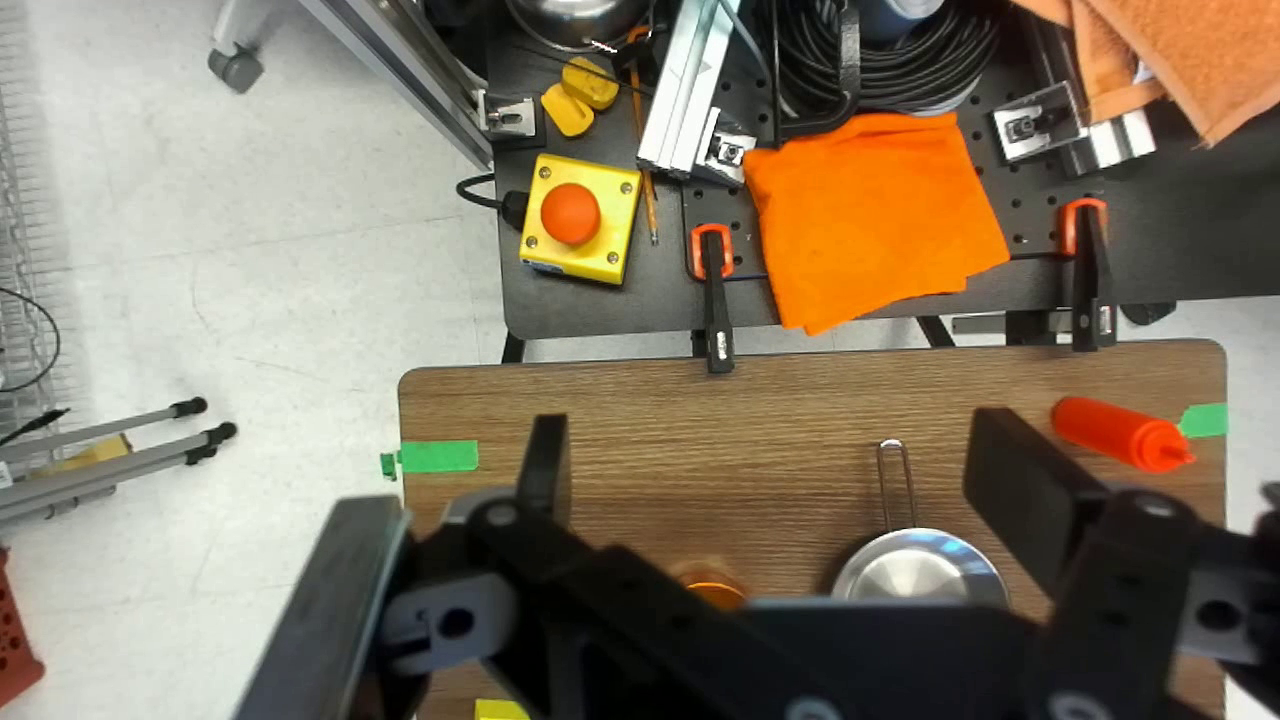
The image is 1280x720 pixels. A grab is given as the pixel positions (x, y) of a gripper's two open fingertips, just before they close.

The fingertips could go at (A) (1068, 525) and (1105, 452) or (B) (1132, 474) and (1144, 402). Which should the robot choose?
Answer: B

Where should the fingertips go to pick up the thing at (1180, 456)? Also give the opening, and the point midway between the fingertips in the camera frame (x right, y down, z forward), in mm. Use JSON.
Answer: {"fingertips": [[1112, 475], [1142, 398]], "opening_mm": 54, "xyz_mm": [325, 52, 487]}

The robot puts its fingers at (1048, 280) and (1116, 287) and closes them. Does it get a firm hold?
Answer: Yes

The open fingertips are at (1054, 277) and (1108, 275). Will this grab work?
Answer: Yes

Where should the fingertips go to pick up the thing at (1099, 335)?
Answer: [[1035, 306], [1121, 289]]

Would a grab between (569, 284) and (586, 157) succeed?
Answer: Yes

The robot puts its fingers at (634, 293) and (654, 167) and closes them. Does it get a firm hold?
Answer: No

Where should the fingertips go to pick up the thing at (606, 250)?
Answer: [[521, 209], [645, 234]]

